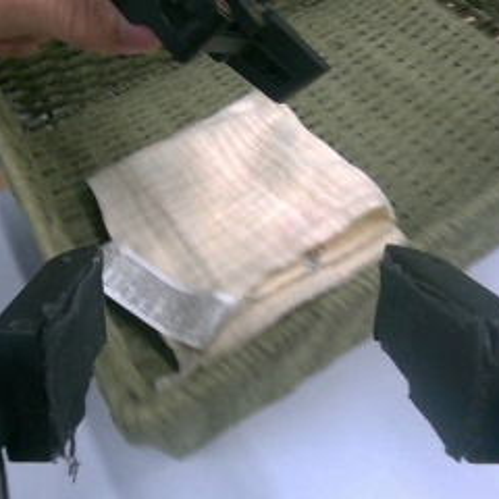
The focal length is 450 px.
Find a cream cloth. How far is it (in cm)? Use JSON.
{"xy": [242, 206], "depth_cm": 26.5}
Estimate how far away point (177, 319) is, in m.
0.23
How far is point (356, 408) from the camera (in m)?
0.23
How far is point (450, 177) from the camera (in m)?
0.29
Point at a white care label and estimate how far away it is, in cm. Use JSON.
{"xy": [184, 310], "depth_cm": 23.2}
